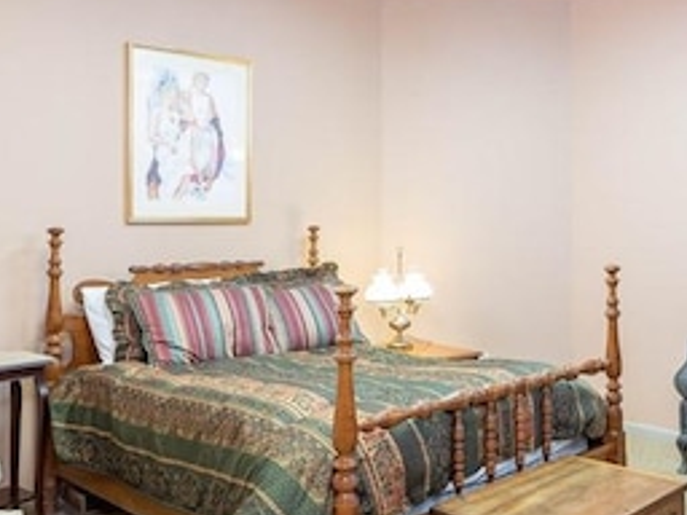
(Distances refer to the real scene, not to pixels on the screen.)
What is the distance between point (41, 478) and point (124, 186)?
1.47m

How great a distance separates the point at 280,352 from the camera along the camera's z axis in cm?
421

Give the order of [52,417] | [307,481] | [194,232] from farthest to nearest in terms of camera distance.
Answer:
[194,232] > [52,417] > [307,481]

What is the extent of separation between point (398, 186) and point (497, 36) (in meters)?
1.19

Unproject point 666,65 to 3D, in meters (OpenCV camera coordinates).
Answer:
(1.96, -1.16, 4.80)

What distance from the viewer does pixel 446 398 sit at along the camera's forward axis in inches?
115

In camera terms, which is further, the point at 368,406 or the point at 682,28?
the point at 682,28

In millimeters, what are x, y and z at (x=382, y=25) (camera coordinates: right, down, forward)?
(277, -1540, 5552)

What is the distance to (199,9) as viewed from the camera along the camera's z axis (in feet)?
15.7

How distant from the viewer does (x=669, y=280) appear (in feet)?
16.0

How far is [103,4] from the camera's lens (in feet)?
14.7

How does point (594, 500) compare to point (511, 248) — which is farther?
point (511, 248)

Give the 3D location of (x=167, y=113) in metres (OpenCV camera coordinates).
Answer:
(-0.90, -0.77, 4.70)

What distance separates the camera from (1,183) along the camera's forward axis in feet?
14.0

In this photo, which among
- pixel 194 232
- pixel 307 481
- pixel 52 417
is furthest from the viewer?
pixel 194 232

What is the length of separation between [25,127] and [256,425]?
2.17 metres

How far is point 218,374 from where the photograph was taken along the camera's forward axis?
369 cm

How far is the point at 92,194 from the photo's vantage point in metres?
4.51

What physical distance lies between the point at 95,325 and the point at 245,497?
5.60ft

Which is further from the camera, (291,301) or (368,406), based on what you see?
(291,301)

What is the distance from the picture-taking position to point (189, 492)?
3192mm

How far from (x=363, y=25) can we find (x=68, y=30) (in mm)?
1851

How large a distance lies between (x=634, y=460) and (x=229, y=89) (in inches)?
122
